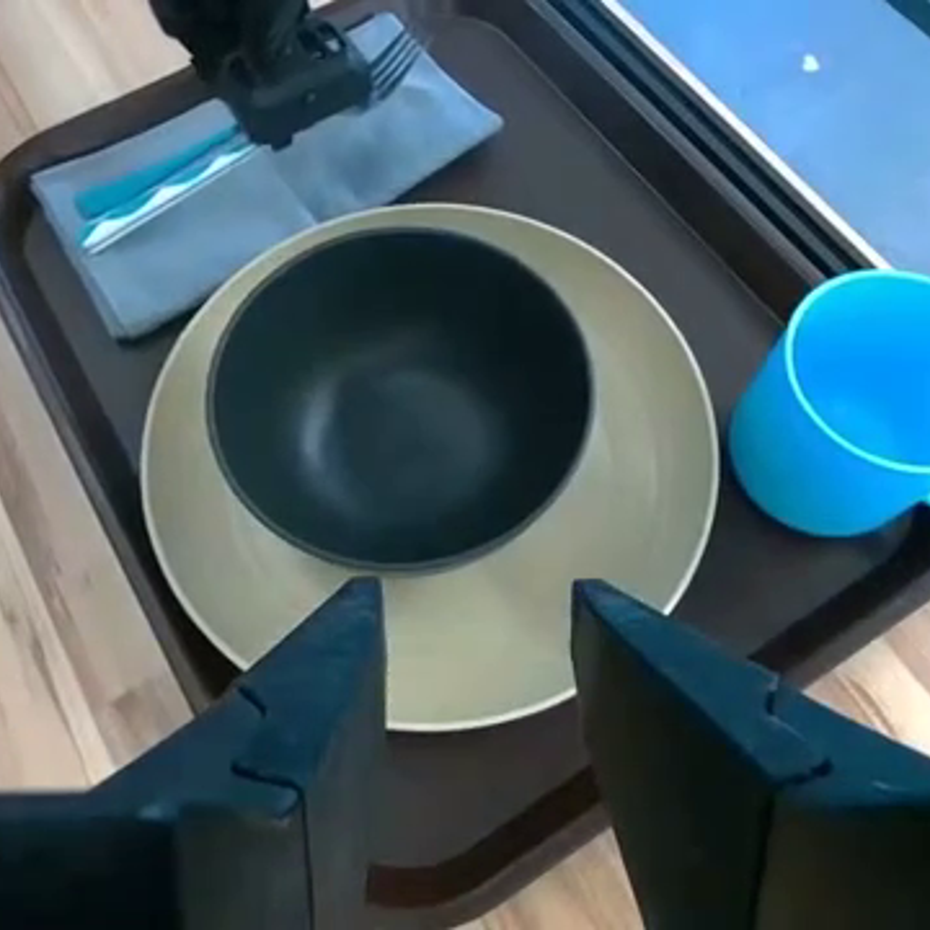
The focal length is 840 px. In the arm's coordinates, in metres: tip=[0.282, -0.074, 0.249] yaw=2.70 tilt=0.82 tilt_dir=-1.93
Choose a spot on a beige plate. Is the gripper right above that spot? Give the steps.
Beige plate: pixel (474, 616)
Spot straight below the gripper: (496, 795)
Gap right in the picture ≈ -0.007 m
Gap up in the picture ≈ 0.073 m
Picture right, in the arm's axes = (cos(yaw), sin(yaw)) = (cos(2.70), sin(2.70)) = (-0.904, 0.427)
Picture up, in the arm's axes = (-sin(yaw), cos(yaw)) = (-0.427, -0.904)
Move = gap right × picture right + gap up × picture up = -0.007 × (-0.904, 0.427) + 0.073 × (-0.427, -0.904) = (-0.025, -0.069) m
Goal = tip + move = (0.282, -0.074) + (-0.025, -0.069) = (0.257, -0.143) m
Distance to move = √((-0.025)² + (-0.069)²) = 0.073 m
Lined up (within 0.02 m)? 0.073 ≥ 0.02, so no
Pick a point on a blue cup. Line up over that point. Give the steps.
Blue cup: pixel (887, 396)
Spot straight below the gripper: (496, 795)
Gap right in the picture ≈ 0.178 m
Gap up in the picture ≈ 0.160 m
Picture right, in the arm's axes = (cos(yaw), sin(yaw)) = (cos(2.70), sin(2.70)) = (-0.904, 0.427)
Picture up, in the arm's axes = (-sin(yaw), cos(yaw)) = (-0.427, -0.904)
Move = gap right × picture right + gap up × picture up = 0.178 × (-0.904, 0.427) + 0.160 × (-0.427, -0.904) = (-0.229, -0.069) m
Goal = tip + move = (0.282, -0.074) + (-0.229, -0.069) = (0.053, -0.143) m
Distance to move = √((-0.229)² + (-0.069)²) = 0.239 m
Lined up before moving (within 0.02 m)? 0.239 ≥ 0.02, so no
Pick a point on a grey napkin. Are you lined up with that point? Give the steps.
Grey napkin: pixel (357, 158)
Spot straight below the gripper: (496, 795)
Gap right in the picture ≈ -0.063 m
Gap up in the picture ≈ 0.328 m
Picture right, in the arm's axes = (cos(yaw), sin(yaw)) = (cos(2.70), sin(2.70)) = (-0.904, 0.427)
Picture up, in the arm's axes = (-sin(yaw), cos(yaw)) = (-0.427, -0.904)
Move = gap right × picture right + gap up × picture up = -0.063 × (-0.904, 0.427) + 0.328 × (-0.427, -0.904) = (-0.083, -0.323) m
Goal = tip + move = (0.282, -0.074) + (-0.083, -0.323) = (0.199, -0.397) m
Distance to move = √((-0.083)² + (-0.323)²) = 0.333 m
Lined up (within 0.02 m)? 0.333 ≥ 0.02, so no
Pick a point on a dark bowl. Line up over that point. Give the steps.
Dark bowl: pixel (399, 399)
Spot straight below the gripper: (496, 795)
Gap right in the picture ≈ -0.038 m
Gap up in the picture ≈ 0.167 m
Picture right, in the arm's axes = (cos(yaw), sin(yaw)) = (cos(2.70), sin(2.70)) = (-0.904, 0.427)
Picture up, in the arm's axes = (-sin(yaw), cos(yaw)) = (-0.427, -0.904)
Move = gap right × picture right + gap up × picture up = -0.038 × (-0.904, 0.427) + 0.167 × (-0.427, -0.904) = (-0.037, -0.167) m
Goal = tip + move = (0.282, -0.074) + (-0.037, -0.167) = (0.245, -0.241) m
Distance to move = √((-0.037)² + (-0.167)²) = 0.171 m
Lined up before moving (within 0.02 m)? 0.171 ≥ 0.02, so no
